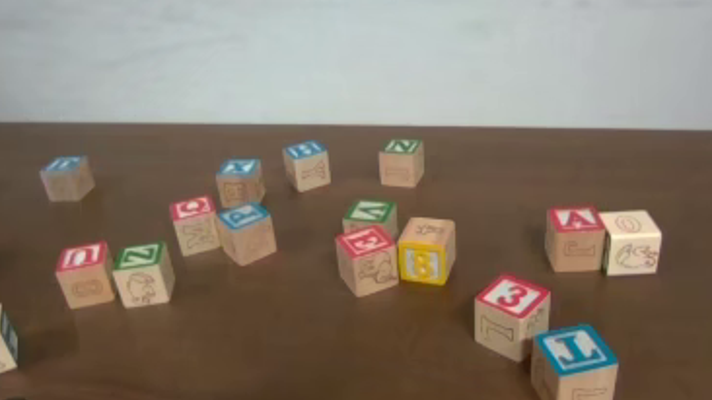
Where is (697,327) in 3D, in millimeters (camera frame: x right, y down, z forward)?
(191, 71, 350)

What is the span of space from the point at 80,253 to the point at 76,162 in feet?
0.558

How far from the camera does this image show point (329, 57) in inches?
24.83

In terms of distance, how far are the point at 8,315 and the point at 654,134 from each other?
0.543 meters

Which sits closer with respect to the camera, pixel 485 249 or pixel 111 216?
pixel 485 249

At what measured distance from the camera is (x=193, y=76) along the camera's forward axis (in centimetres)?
68.0

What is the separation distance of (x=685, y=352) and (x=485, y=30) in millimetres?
346

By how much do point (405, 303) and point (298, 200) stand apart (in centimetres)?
16.8

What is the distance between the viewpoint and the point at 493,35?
58.0 centimetres

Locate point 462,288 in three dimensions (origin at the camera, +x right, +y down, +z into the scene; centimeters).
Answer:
(6.8, 5.7, 40.2)

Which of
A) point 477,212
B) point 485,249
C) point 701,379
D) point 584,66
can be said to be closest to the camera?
point 701,379

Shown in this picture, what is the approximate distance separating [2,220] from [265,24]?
0.993 feet

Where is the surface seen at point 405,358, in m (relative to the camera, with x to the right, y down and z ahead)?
(0.028, 0.089, 0.351)

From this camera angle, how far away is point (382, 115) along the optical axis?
648 mm

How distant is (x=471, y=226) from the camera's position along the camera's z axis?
1.526ft

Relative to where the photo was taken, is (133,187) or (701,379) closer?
(701,379)

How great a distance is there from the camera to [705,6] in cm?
52.5

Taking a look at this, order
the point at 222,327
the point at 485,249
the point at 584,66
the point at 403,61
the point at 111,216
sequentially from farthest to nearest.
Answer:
the point at 403,61, the point at 584,66, the point at 111,216, the point at 485,249, the point at 222,327

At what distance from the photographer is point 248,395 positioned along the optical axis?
337 millimetres

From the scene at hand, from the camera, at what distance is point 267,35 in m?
0.636

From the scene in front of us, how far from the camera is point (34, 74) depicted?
732 millimetres

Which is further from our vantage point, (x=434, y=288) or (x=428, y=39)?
(x=428, y=39)

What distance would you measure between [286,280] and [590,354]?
8.09 inches
